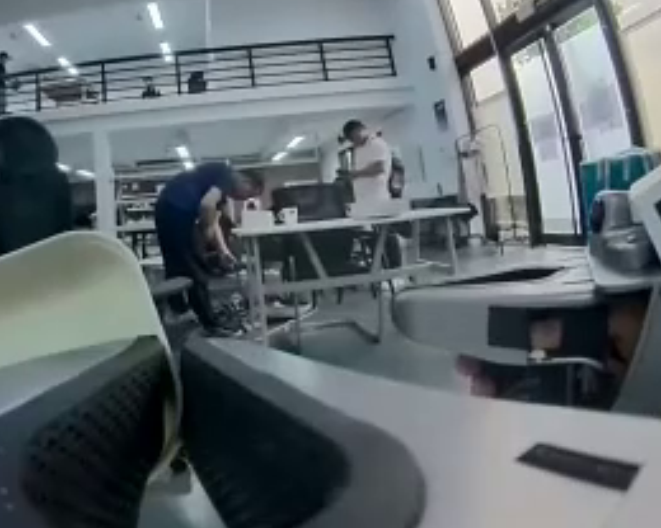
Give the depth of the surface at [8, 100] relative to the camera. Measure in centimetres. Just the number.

450.3

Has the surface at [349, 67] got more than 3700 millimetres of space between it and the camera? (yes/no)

yes

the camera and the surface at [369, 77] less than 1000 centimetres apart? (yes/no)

yes

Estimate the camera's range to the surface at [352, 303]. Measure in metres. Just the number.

3.365

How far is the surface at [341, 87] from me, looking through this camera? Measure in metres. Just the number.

5.839

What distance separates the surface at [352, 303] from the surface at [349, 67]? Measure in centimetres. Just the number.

446.0

